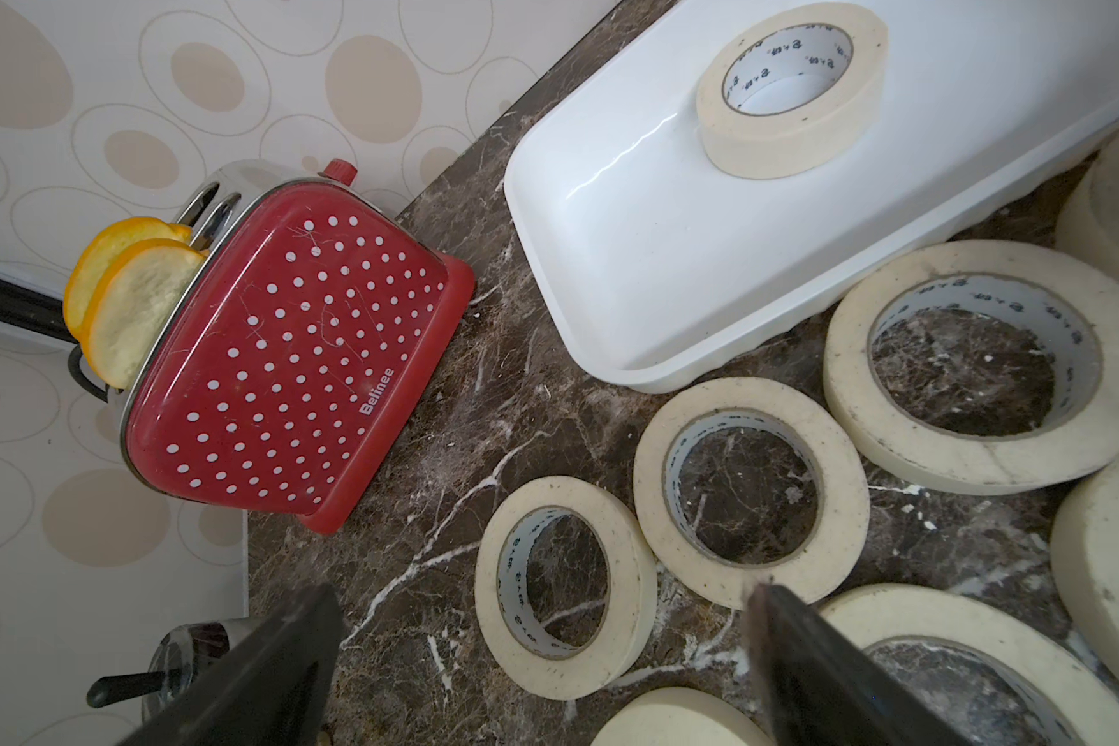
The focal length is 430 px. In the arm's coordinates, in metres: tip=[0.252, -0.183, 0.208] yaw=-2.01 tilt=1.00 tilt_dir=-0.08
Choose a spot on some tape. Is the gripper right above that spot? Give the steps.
Tape: pixel (562, 672)
Going straight down, the gripper lands at: (690, 589)
Offset right in the image ≈ -0.077 m
Offset up in the image ≈ -0.041 m
Image right, in the arm's axes = (cos(yaw), sin(yaw)) = (cos(-2.01), sin(-2.01)) = (-0.425, -0.905)
Image up, in the arm's axes = (-sin(yaw), cos(yaw)) = (0.905, -0.425)
Move = offset right * image right + offset up * image up = -0.077 * (-0.425, -0.905) + (-0.041) * (0.905, -0.425) = (-0.004, 0.087) m
Target = tip + move = (0.252, -0.183) + (-0.004, 0.087) = (0.248, -0.096) m
Length of the move = sqrt((-0.004)^2 + 0.087^2) = 0.087 m
Lined up (within 0.02 m)? 0.087 >= 0.02, so no
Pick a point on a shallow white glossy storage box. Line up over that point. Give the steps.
Shallow white glossy storage box: pixel (681, 258)
Going straight down, the gripper lands at: (690, 589)
Offset right in the image ≈ 0.018 m, after correcting for the viewing angle (in raw pixels, the point is left of the landing spot)
Offset up in the image ≈ 0.215 m
Image right, in the arm's axes = (cos(yaw), sin(yaw)) = (cos(-2.01), sin(-2.01)) = (-0.425, -0.905)
Image up, in the arm's axes = (-sin(yaw), cos(yaw)) = (0.905, -0.425)
Move = offset right * image right + offset up * image up = 0.018 * (-0.425, -0.905) + 0.215 * (0.905, -0.425) = (0.187, -0.108) m
Target = tip + move = (0.252, -0.183) + (0.187, -0.108) = (0.439, -0.291) m
Length of the move = sqrt(0.187^2 + (-0.108)^2) = 0.216 m
Already lined up (within 0.02 m)? 0.216 >= 0.02, so no
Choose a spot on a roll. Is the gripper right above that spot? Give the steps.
Roll: pixel (740, 402)
Going straight down, the gripper lands at: (690, 589)
Offset right in the image ≈ 0.042 m
Offset up in the image ≈ 0.090 m
Image right, in the arm's axes = (cos(yaw), sin(yaw)) = (cos(-2.01), sin(-2.01)) = (-0.425, -0.905)
Image up, in the arm's axes = (-sin(yaw), cos(yaw)) = (0.905, -0.425)
Move = offset right * image right + offset up * image up = 0.042 * (-0.425, -0.905) + 0.090 * (0.905, -0.425) = (0.064, -0.076) m
Target = tip + move = (0.252, -0.183) + (0.064, -0.076) = (0.316, -0.259) m
Length of the move = sqrt(0.064^2 + (-0.076)^2) = 0.099 m
Lined up (within 0.02 m)? 0.099 >= 0.02, so no
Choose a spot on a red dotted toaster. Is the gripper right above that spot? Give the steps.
Red dotted toaster: pixel (289, 365)
Going straight down, the gripper lands at: (690, 589)
Offset right in the image ≈ -0.250 m
Offset up in the image ≈ 0.139 m
Image right, in the arm's axes = (cos(yaw), sin(yaw)) = (cos(-2.01), sin(-2.01)) = (-0.425, -0.905)
Image up, in the arm's axes = (-sin(yaw), cos(yaw)) = (0.905, -0.425)
Move = offset right * image right + offset up * image up = -0.250 * (-0.425, -0.905) + 0.139 * (0.905, -0.425) = (0.232, 0.167) m
Target = tip + move = (0.252, -0.183) + (0.232, 0.167) = (0.484, -0.016) m
Length of the move = sqrt(0.232^2 + 0.167^2) = 0.286 m
Lined up (within 0.02 m)? 0.286 >= 0.02, so no
